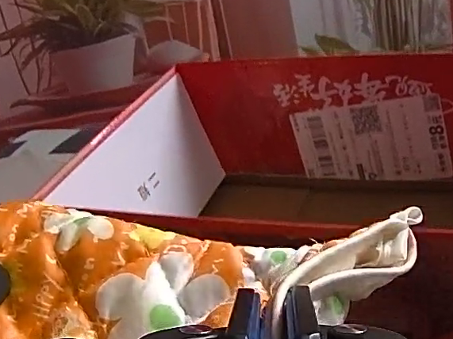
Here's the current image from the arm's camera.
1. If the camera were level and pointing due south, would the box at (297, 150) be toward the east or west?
west
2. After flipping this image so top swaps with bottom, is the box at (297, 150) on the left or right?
right
